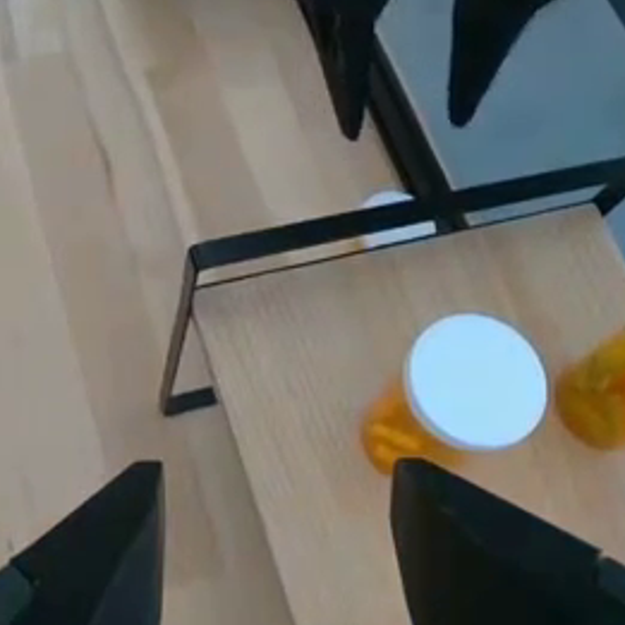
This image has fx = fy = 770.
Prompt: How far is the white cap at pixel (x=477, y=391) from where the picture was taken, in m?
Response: Approx. 0.245 metres.

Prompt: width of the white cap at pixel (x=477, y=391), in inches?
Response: Approx. 1.8 inches.

